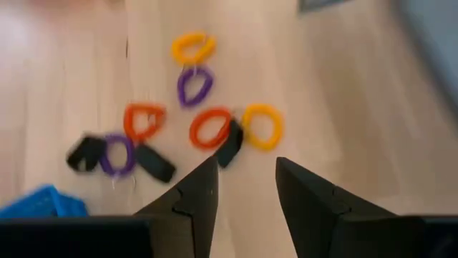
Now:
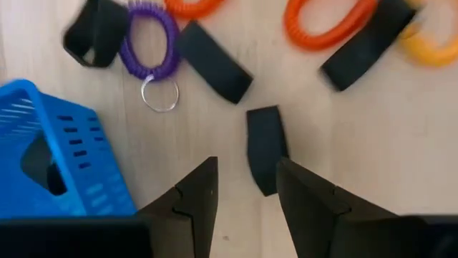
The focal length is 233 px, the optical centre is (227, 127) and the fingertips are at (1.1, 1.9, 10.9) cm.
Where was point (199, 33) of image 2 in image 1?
[145, 147]
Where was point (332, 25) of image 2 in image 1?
[215, 135]
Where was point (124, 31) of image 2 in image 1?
[103, 150]
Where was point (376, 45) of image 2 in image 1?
[236, 144]
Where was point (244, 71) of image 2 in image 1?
[170, 164]
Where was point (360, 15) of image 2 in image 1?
[226, 129]
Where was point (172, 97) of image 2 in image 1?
[131, 184]
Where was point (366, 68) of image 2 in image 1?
[232, 155]
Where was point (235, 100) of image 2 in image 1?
[167, 180]
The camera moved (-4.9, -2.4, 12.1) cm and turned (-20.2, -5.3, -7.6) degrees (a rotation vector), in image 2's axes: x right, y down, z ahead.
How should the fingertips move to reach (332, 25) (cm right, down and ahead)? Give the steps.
Match in image 1: (215, 135)
Lens distortion: small
Corrected for the turn = (215, 135) rotated by (20.2, 5.3, 7.6) degrees = (241, 50)
Parallax in x = 241 - 332 = -91 px
Pixels from centre = 241 - 227 = 14 px
Depth = (focal length * move right - pixels from centre * move ahead) / parallax = (233 * (-4.9) - 14 * 12.1) / (-91) = (-1141.7 - 169.4) / (-91) = -1311.1 / (-91) = 14.4 cm
Right of the camera = (x - centre x) * depth / focal length = (332 - 227) * 14.4 / 233 = 6.5 cm
Down from the camera = (y - centre y) * depth / focal length = (25 - 127) * 14.4 / 233 = -6.3 cm
From the fingertips = (right, down, depth) - fingertips = (6.5, -6.3, 14.4) - (1.1, 1.9, 10.9) = (5.4, -8.2, 3.5) cm
Between the fingers? no
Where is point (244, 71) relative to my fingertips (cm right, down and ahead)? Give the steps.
Match in image 1: (170, 164)
Lens distortion: small
Corrected for the turn = (170, 164) rotated by (20.2, 5.3, 7.6) degrees = (193, 75)
Parallax in x = 193 - 244 = -51 px
Pixels from centre = 193 - 227 = -34 px
Depth = (focal length * move right - pixels from centre * move ahead) / parallax = (233 * (-4.9) - (-34) * 12.1) / (-51) = (-1141.7 - (-411.4)) / (-51) = -730.3 / (-51) = 14.3 cm
Right of the camera = (x - centre x) * depth / focal length = (244 - 227) * 14.3 / 233 = 1.0 cm
Down from the camera = (y - centre y) * depth / focal length = (71 - 127) * 14.3 / 233 = -3.4 cm
From the fingertips = (right, down, depth) - fingertips = (1.0, -3.4, 14.3) - (1.1, 1.9, 10.9) = (-0.1, -5.3, 3.4) cm
Between the fingers? no
